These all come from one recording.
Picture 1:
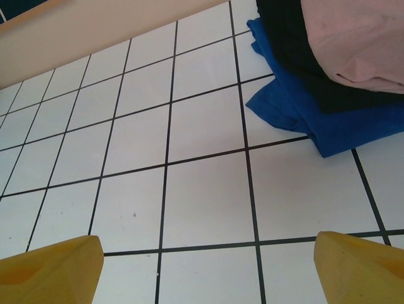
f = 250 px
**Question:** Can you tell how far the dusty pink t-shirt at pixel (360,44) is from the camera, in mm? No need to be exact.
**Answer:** 207

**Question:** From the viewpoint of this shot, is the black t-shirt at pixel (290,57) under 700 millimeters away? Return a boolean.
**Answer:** true

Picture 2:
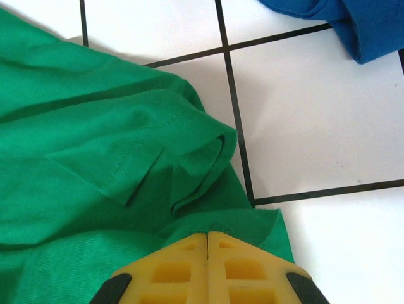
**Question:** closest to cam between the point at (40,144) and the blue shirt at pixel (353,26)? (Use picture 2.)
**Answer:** blue shirt at pixel (353,26)

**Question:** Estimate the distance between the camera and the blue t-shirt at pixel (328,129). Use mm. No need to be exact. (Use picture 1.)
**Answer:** 228

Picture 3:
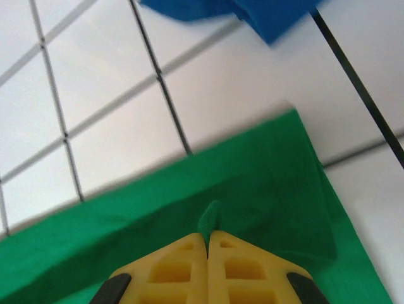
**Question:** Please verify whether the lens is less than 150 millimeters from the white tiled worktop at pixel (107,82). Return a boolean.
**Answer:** false

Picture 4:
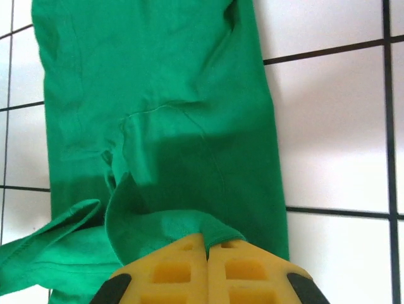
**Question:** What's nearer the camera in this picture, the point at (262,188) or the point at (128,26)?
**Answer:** point at (262,188)

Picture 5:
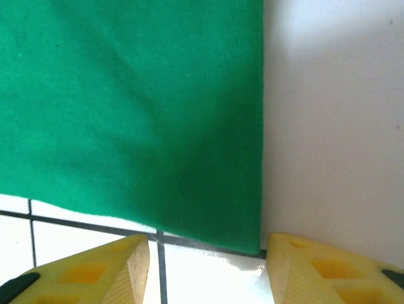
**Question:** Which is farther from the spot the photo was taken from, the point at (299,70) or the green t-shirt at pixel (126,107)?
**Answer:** green t-shirt at pixel (126,107)

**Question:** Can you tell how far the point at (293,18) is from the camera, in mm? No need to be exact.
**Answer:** 84

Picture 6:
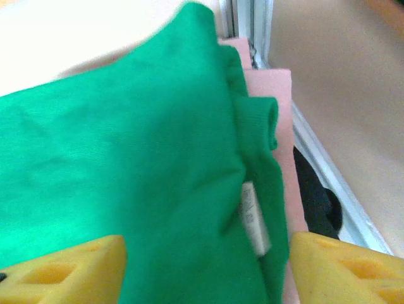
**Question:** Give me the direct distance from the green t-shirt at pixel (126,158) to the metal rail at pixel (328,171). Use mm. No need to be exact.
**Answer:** 213

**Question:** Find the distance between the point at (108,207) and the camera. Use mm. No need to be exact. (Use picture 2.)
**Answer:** 157

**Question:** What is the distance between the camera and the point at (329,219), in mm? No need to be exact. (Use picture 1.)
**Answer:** 213

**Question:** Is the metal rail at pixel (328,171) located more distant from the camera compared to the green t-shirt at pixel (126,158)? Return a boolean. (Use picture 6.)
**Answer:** true

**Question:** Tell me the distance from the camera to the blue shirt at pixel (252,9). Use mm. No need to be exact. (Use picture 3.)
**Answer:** 128

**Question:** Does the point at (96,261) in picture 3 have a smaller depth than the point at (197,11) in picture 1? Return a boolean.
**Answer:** true

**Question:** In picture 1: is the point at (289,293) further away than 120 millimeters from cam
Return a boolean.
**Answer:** true

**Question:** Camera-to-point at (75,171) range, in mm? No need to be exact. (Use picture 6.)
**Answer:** 126

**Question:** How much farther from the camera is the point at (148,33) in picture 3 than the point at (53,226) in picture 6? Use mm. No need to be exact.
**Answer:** 66

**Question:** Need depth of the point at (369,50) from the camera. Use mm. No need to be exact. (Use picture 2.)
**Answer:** 133

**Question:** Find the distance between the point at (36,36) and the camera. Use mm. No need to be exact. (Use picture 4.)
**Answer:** 270

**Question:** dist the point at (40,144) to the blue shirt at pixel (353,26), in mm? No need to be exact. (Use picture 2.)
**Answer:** 199

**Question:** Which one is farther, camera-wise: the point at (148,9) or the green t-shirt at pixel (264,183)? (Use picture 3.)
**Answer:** point at (148,9)

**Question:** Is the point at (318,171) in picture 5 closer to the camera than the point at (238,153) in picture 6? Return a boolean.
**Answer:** true

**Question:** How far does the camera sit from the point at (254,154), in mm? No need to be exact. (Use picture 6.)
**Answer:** 115

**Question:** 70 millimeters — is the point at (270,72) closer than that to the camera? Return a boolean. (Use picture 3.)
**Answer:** false

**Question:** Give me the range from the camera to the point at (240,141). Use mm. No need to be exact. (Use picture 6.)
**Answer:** 116

